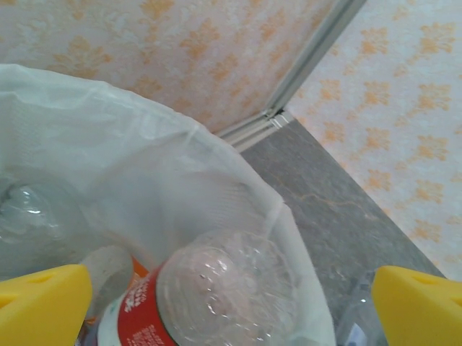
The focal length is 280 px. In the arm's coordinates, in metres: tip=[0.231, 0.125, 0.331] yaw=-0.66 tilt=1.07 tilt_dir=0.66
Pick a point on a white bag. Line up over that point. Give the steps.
White bag: at (144, 166)
Going straight down, the gripper lands at: (184, 302)
Error right in the image ≈ -0.030 m
Error up in the image ≈ 0.087 m
Image right, in the arm's axes = (cos(yaw), sin(yaw)) = (cos(-0.66), sin(-0.66)) = (0.790, -0.613)
Image up, in the arm's axes = (-sin(yaw), cos(yaw)) = (0.613, 0.790)
Move = error right × image right + error up × image up = -0.030 × (0.790, -0.613) + 0.087 × (0.613, 0.790) = (0.030, 0.087) m
Target = tip + move = (0.231, 0.125) + (0.030, 0.087) = (0.261, 0.212) m
Distance to move = √(0.030² + 0.087²) = 0.092 m
Already lined up (within 0.02 m)? 0.092 ≥ 0.02, so no
